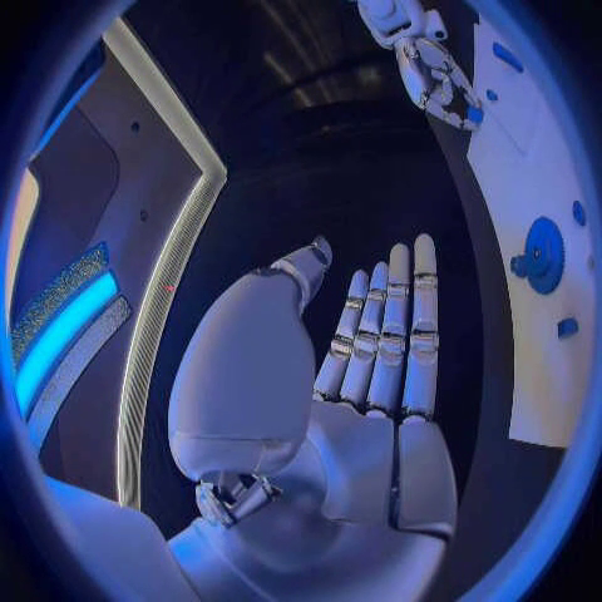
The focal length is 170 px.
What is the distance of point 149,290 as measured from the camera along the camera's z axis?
43.65 inches
